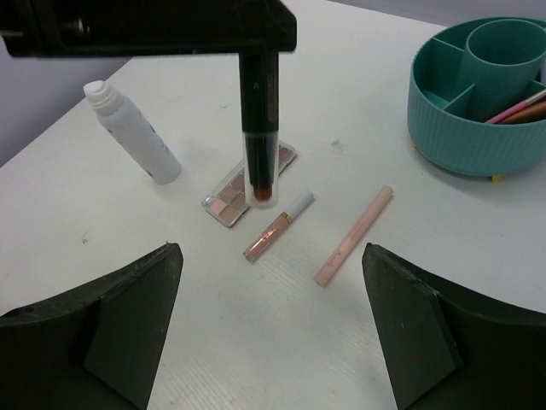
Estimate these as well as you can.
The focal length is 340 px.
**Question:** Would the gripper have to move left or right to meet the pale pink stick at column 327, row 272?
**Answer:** right

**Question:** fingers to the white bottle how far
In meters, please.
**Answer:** 0.293

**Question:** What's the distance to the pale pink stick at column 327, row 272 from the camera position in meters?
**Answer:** 0.337

